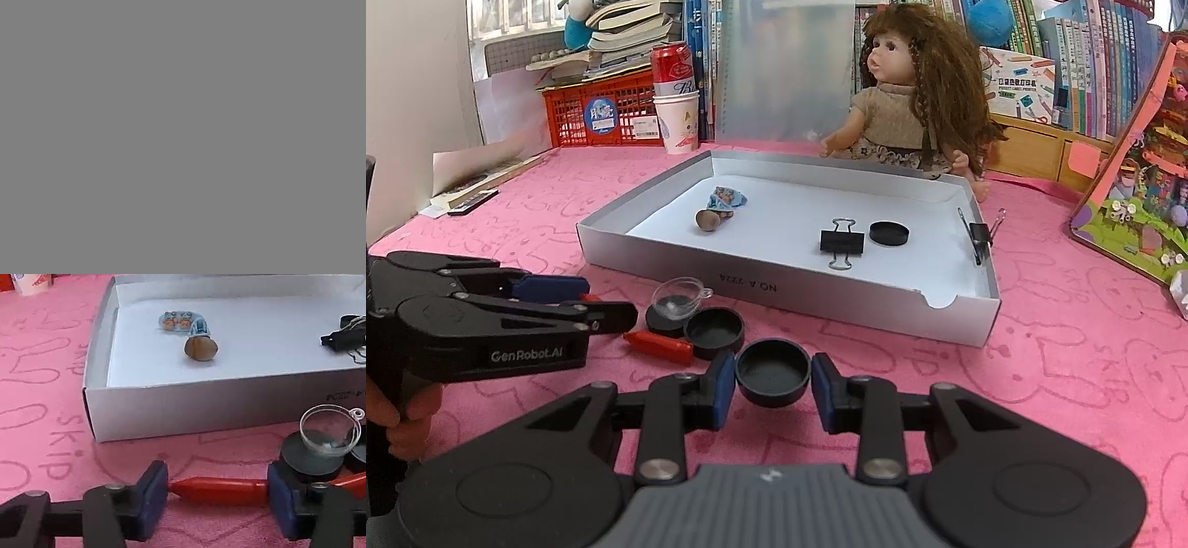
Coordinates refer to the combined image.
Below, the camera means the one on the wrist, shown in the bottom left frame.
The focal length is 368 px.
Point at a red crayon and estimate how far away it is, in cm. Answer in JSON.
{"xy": [222, 490], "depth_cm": 15.4}
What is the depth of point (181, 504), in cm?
16.2
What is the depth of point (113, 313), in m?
0.331
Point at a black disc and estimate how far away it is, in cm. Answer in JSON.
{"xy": [308, 461], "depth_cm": 17.5}
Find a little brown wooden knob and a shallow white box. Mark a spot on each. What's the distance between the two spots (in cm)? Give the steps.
Little brown wooden knob: pixel (200, 347), depth ≈ 26.8 cm
Shallow white box: pixel (270, 410), depth ≈ 20.3 cm
Difference in the image plane ≈ 5.9 cm
Depth difference = 26.8 - 20.3 = 6.5 cm
Straight-line distance = √(difference in the image plane² + depth difference²) = √(5.9² + 6.5²) = 8.8 cm
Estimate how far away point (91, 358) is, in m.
0.211
